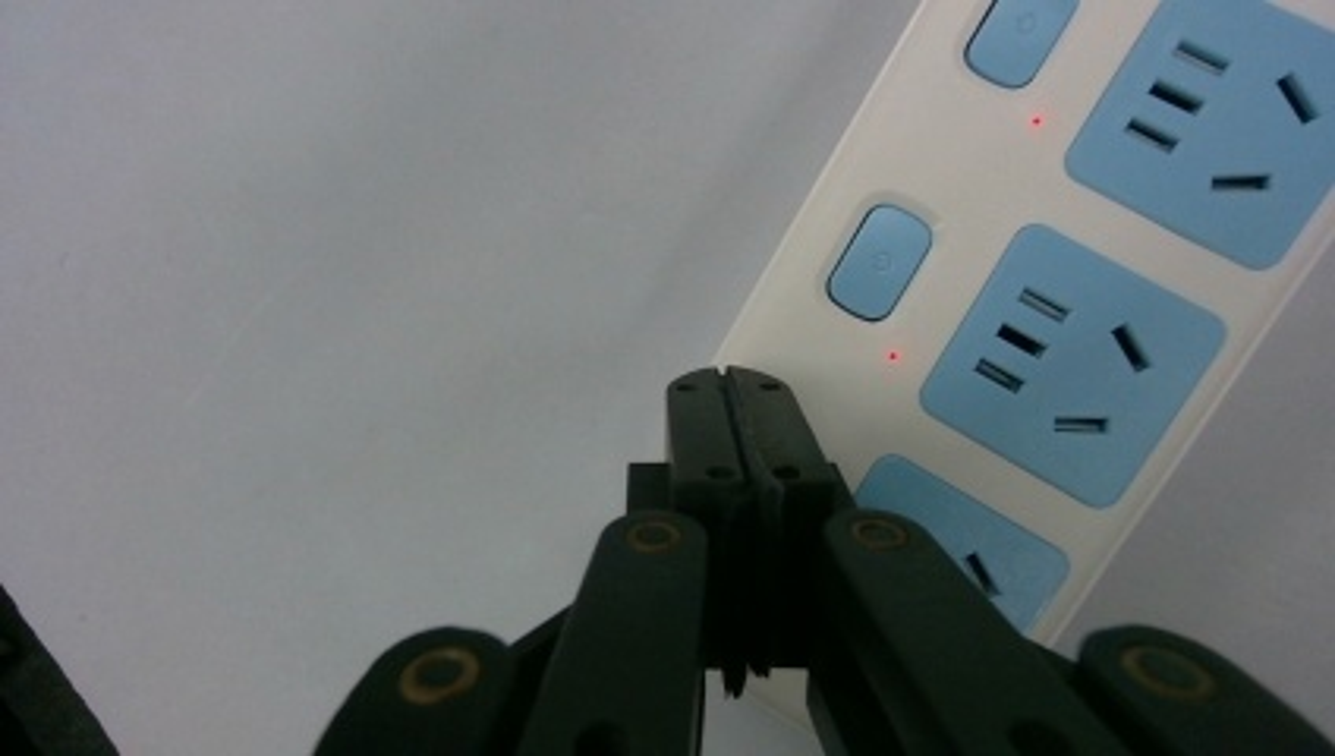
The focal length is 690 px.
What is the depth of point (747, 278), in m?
0.144
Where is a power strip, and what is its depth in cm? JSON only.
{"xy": [1100, 313], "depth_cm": 10.6}
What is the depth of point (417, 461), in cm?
15.8
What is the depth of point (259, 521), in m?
0.166
